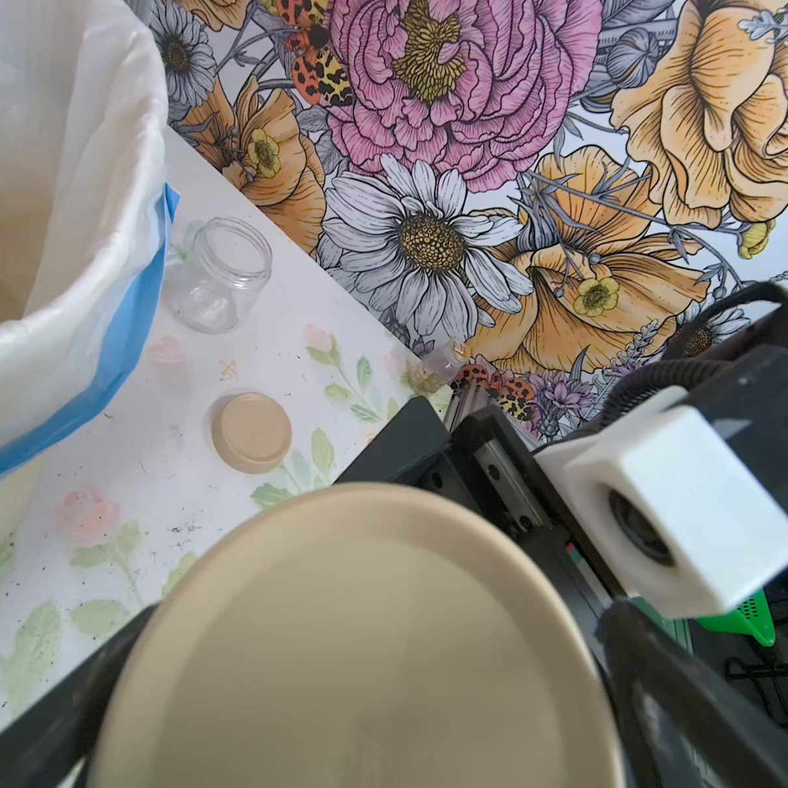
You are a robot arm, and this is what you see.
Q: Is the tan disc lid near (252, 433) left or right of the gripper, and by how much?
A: 151 mm left
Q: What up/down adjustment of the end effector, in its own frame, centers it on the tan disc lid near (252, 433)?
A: 170 mm down
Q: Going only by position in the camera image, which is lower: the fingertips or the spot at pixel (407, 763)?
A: the spot at pixel (407, 763)
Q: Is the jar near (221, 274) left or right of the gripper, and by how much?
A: 176 mm left
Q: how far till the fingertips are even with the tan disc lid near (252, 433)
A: 334 mm
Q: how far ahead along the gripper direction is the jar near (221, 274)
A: 385 mm
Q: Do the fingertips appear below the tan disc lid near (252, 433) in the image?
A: yes
